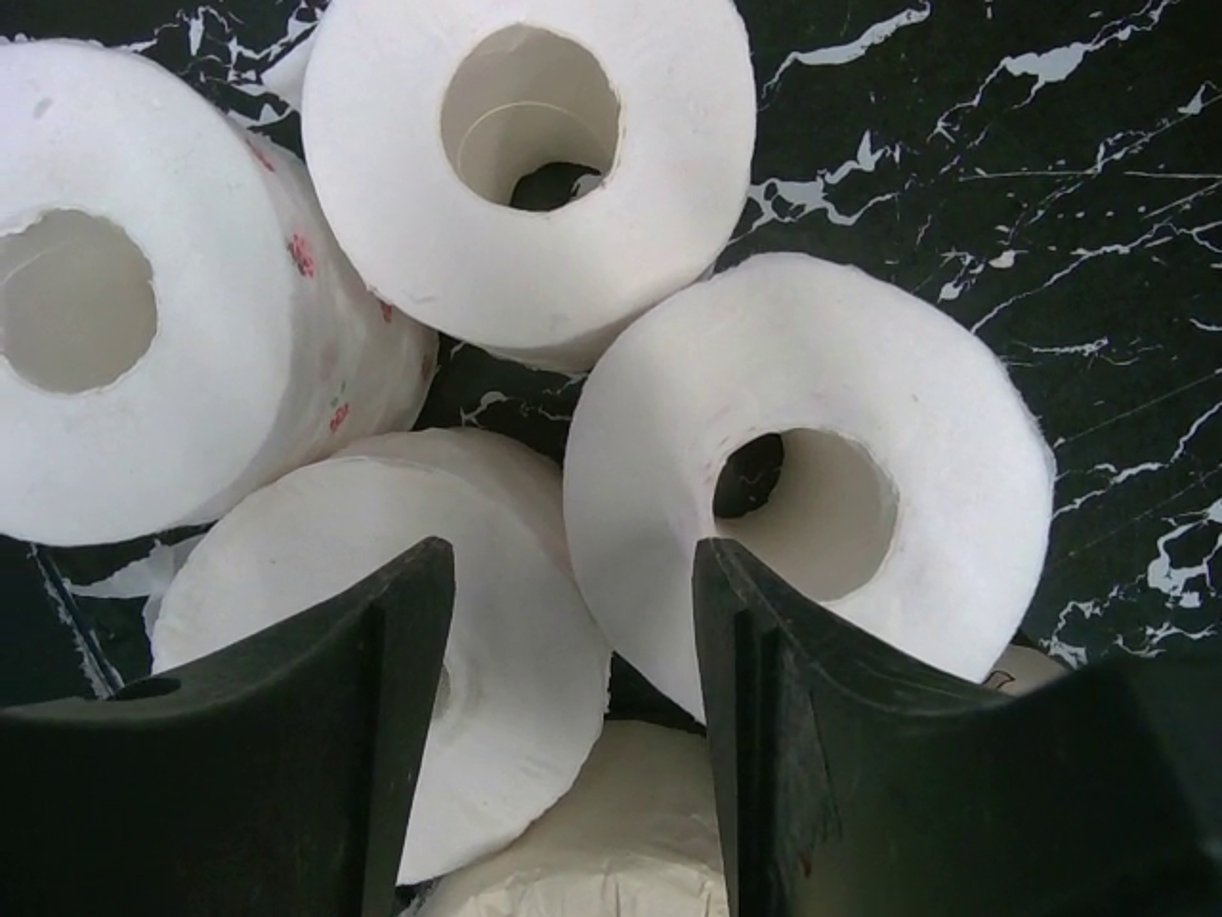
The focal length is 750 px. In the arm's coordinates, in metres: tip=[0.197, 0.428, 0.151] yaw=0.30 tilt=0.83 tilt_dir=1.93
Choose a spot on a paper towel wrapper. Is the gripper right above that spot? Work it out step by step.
Paper towel wrapper: at (197, 348)
Going straight down, the gripper lands at: (577, 538)
Error right in the image ≈ -0.083 m
Error up in the image ≈ 0.041 m
Image right, in the arm's axes = (cos(yaw), sin(yaw)) = (cos(0.30), sin(0.30)) = (0.955, 0.296)
Image up, in the arm's axes = (-sin(yaw), cos(yaw)) = (-0.296, 0.955)
Move = error right × image right + error up × image up = -0.083 × (0.955, 0.296) + 0.041 × (-0.296, 0.955) = (-0.091, 0.015) m
New position = tip + move = (0.197, 0.428) + (-0.091, 0.015) = (0.106, 0.443) m
Distance to move = √((-0.091)² + 0.015²) = 0.092 m
Lined up (within 0.02 m)? 0.092 ≥ 0.02, so no
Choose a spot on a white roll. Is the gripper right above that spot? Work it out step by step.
White roll: at (478, 90)
Going straight down, the gripper lands at: (577, 538)
Error right in the image ≈ -0.027 m
Error up in the image ≈ 0.107 m
Image right, in the arm's axes = (cos(yaw), sin(yaw)) = (cos(0.30), sin(0.30)) = (0.955, 0.296)
Image up, in the arm's axes = (-sin(yaw), cos(yaw)) = (-0.296, 0.955)
Move = error right × image right + error up × image up = -0.027 × (0.955, 0.296) + 0.107 × (-0.296, 0.955) = (-0.057, 0.094) m
New position = tip + move = (0.197, 0.428) + (-0.057, 0.094) = (0.140, 0.522) m
Distance to move = √((-0.057)² + 0.094²) = 0.110 m
Lined up (within 0.02 m)? 0.110 ≥ 0.02, so no
